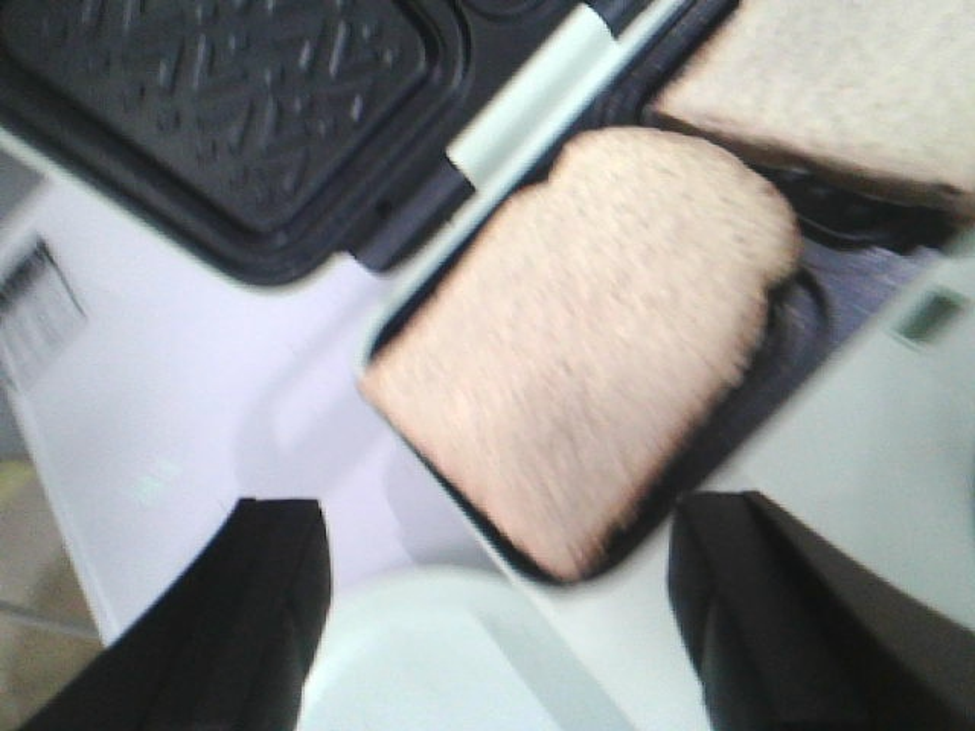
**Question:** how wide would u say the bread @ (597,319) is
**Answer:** About 13.2 centimeters.

